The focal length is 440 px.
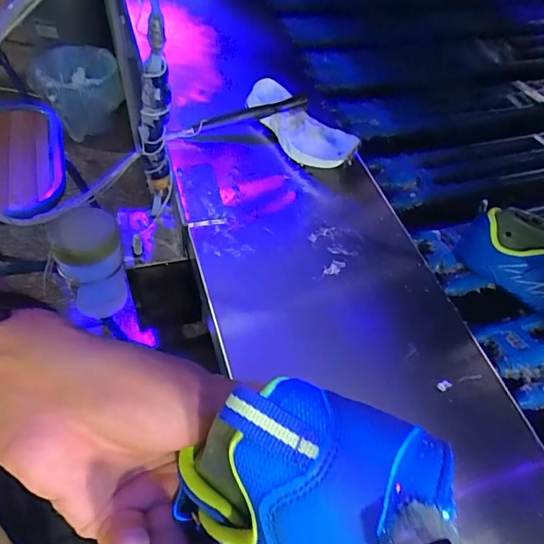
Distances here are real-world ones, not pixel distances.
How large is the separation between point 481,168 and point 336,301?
343 millimetres

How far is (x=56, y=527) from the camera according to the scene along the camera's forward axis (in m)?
0.38

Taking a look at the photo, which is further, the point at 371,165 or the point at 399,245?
the point at 371,165

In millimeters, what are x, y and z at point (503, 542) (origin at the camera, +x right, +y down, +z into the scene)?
(172, 201, 327)

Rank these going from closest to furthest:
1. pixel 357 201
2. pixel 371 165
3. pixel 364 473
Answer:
pixel 364 473
pixel 357 201
pixel 371 165

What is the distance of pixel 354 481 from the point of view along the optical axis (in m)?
0.13

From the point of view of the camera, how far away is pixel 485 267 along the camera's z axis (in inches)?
19.27

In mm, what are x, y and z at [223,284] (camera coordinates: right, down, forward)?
(-53, 14, 481)

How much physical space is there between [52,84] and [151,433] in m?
1.36

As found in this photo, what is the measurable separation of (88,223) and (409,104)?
0.57 meters

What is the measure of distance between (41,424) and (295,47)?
76.9cm

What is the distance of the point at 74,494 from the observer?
0.18 metres

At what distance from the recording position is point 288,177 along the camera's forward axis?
52.9 cm

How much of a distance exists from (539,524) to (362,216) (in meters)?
0.32

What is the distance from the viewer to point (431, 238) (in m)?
0.54

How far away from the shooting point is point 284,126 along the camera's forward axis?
56.2 cm

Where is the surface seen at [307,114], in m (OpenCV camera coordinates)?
(0.046, -0.202, 0.564)

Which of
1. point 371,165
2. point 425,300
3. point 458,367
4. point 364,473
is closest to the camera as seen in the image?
point 364,473

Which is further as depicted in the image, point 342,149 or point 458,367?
point 342,149

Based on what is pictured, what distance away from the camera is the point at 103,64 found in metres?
1.27

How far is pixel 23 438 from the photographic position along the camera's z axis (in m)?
0.18

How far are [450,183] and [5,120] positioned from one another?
779 millimetres
